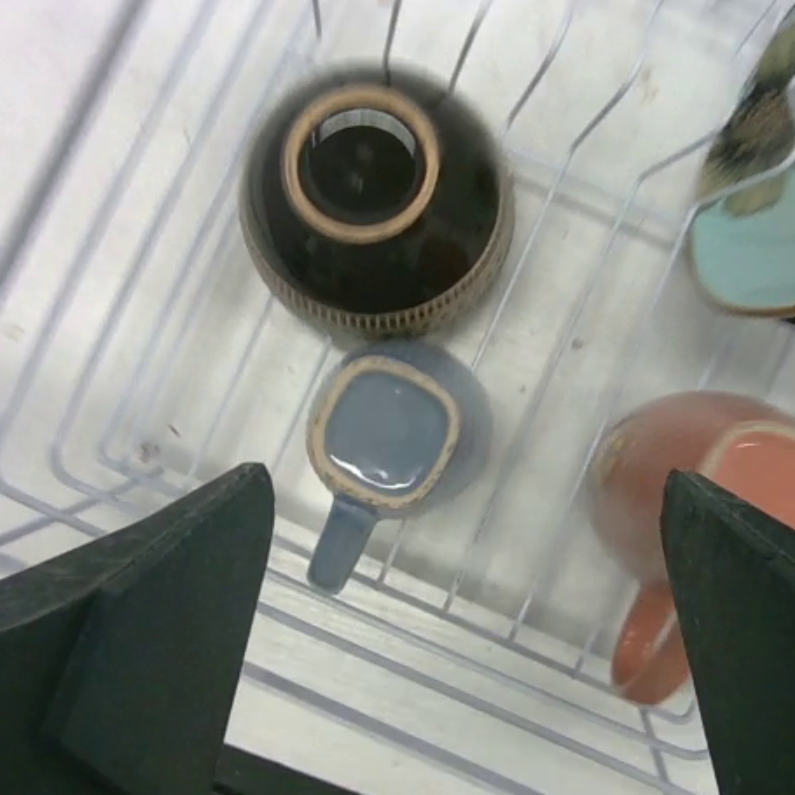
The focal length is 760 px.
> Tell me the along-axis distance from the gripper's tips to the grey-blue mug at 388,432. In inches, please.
~2.2in
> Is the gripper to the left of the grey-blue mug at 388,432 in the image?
no
